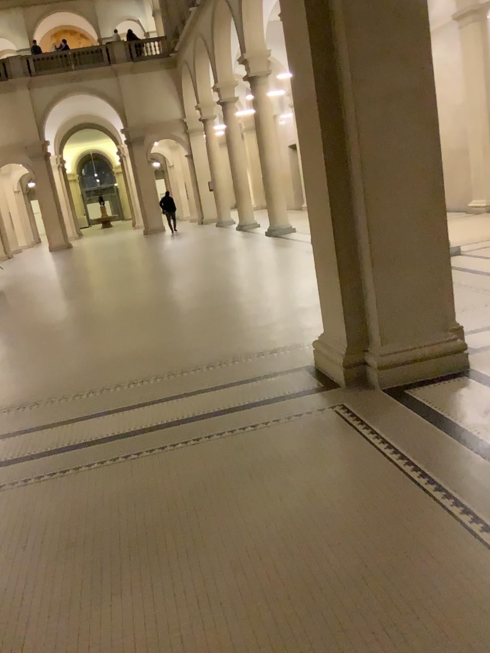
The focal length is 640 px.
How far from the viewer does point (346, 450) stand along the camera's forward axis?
3734 millimetres

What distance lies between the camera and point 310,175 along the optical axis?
4611mm

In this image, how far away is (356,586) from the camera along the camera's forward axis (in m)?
2.50

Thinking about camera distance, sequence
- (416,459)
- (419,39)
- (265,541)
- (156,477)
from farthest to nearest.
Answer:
(419,39), (156,477), (416,459), (265,541)

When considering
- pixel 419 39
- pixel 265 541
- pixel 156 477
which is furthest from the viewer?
pixel 419 39

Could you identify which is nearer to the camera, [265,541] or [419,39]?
[265,541]

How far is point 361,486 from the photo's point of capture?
3.28 meters

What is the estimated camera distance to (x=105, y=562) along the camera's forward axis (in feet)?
9.70

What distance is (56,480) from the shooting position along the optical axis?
13.0 feet

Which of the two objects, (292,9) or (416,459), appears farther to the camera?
(292,9)

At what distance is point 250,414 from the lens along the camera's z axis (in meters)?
4.57

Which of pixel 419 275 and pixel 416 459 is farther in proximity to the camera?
pixel 419 275

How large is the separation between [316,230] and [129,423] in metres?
1.99

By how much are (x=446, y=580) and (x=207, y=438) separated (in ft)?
6.94

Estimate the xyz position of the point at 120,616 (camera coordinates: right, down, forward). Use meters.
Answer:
(-0.50, 1.16, 2.54)

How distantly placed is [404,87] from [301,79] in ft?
2.29

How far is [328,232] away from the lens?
185 inches

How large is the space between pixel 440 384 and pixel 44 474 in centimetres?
275

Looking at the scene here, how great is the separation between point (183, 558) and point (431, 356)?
2.58 m

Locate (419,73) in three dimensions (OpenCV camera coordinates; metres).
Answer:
(1.19, -1.73, 4.43)

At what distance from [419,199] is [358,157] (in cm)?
53

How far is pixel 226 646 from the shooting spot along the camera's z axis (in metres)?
2.28

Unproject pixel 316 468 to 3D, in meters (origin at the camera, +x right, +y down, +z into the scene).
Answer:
(0.40, 0.79, 3.57)
